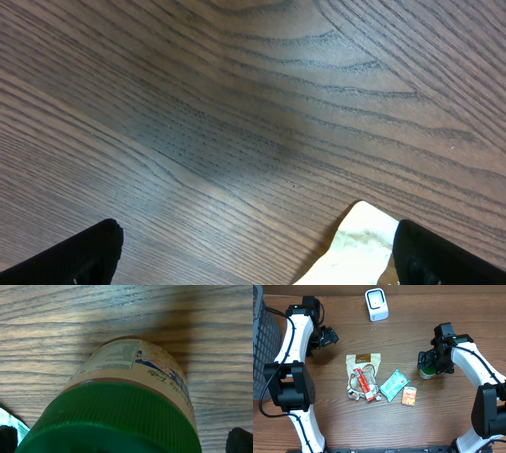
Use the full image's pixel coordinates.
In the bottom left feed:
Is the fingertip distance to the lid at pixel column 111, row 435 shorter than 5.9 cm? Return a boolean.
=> true
